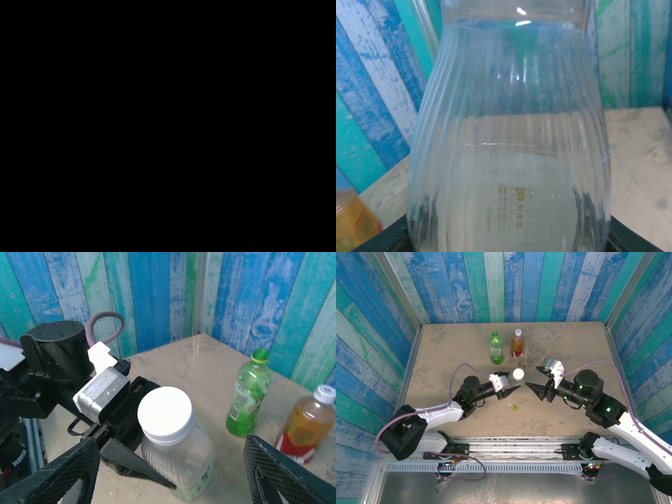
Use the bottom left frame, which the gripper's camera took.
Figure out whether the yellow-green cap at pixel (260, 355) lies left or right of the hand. right
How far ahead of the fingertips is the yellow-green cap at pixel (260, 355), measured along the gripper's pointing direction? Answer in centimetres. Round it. 29
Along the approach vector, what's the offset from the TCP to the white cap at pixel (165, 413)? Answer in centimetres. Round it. 4
